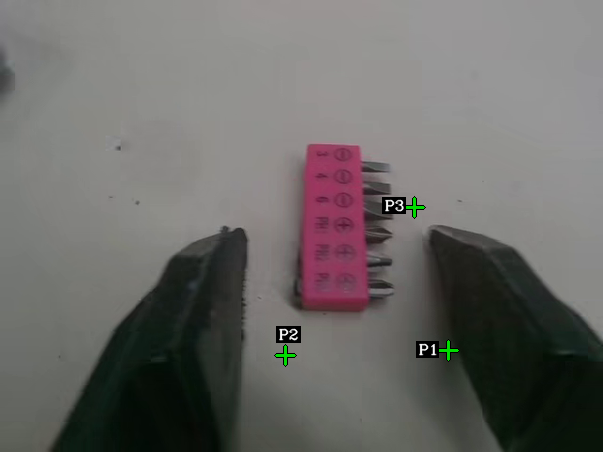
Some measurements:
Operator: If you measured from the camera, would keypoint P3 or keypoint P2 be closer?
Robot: That's keypoint P2.
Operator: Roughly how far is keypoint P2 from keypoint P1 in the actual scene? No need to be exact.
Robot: roughly 4 cm
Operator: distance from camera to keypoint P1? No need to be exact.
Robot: That's 9 cm.
